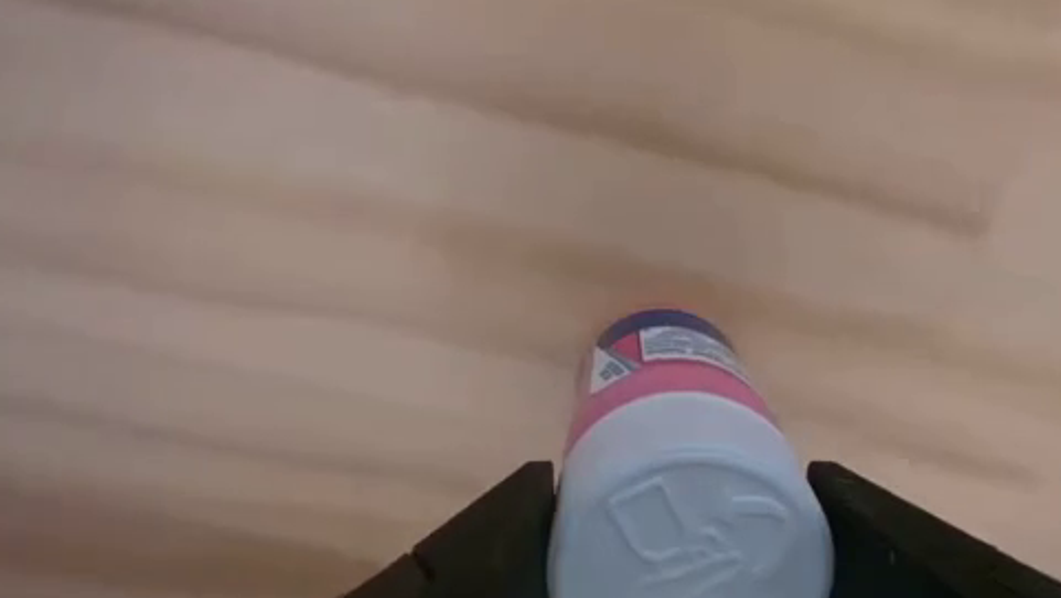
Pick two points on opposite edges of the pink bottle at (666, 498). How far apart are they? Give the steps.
Real span ≈ 3.5 cm
Opposite edges: (558, 484), (825, 520)
Apparent span = √((825 − 558)² + (520 − 484)²) = 269 px
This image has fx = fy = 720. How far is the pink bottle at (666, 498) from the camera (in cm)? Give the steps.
Distance = focal length × real span / apparent span = 720 × 3.5 / 269 = 9.4 cm
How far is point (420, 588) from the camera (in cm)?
6.6
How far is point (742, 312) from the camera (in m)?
0.173
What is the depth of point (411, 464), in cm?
18.8
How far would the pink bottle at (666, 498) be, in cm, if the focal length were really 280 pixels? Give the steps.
Distance = focal length × real span / apparent span = 280 × 3.5 / 269 = 3.6 cm
